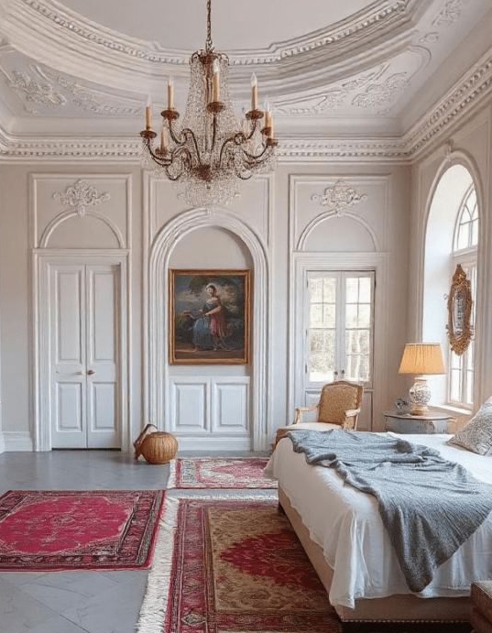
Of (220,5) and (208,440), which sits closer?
(220,5)

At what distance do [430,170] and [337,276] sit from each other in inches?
63.2

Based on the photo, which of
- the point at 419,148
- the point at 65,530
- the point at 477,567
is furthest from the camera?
the point at 419,148

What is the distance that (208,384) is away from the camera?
6972 mm

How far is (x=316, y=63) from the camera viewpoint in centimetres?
582

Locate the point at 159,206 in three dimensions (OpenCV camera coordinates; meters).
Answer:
(-1.12, -1.40, 6.96)

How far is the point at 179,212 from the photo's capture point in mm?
6961

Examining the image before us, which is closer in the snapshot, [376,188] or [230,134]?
[230,134]

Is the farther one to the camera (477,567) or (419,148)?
(419,148)

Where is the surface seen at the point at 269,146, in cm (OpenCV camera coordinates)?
(16, -119, 392)

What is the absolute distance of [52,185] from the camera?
6877 millimetres

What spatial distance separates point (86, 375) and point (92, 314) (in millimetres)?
795

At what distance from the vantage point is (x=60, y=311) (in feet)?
22.5

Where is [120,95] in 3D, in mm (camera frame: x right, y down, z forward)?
(-1391, -2406, 6033)

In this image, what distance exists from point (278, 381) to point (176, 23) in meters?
4.12

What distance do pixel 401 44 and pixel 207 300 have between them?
343cm

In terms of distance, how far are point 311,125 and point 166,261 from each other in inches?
97.6

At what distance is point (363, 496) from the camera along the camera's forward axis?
2660 mm

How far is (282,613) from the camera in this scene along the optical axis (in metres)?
2.74

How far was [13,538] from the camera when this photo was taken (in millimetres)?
3631

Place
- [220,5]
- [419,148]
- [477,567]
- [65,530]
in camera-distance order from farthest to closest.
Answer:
[419,148], [220,5], [65,530], [477,567]

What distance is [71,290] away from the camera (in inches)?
271

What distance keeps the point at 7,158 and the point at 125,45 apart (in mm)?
2389
